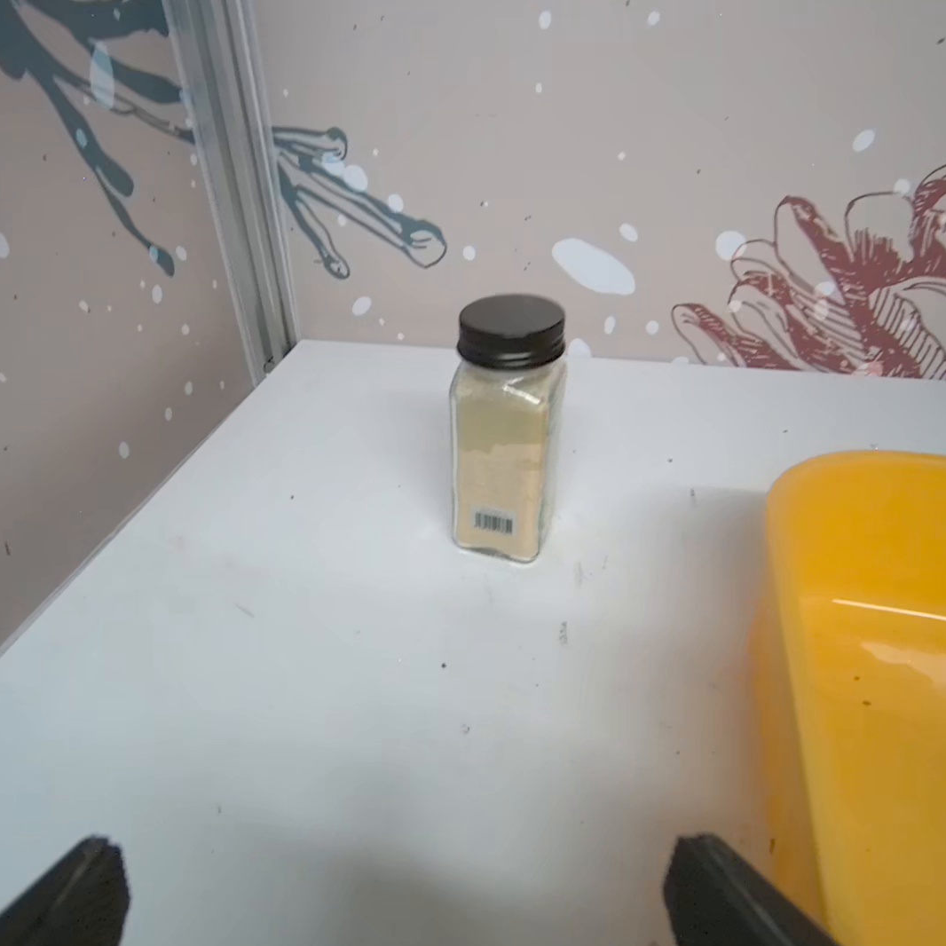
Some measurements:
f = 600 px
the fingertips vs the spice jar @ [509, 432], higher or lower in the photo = lower
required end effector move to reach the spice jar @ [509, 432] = right: 4.4 centimeters / up: 0.8 centimeters / forward: 17.0 centimeters
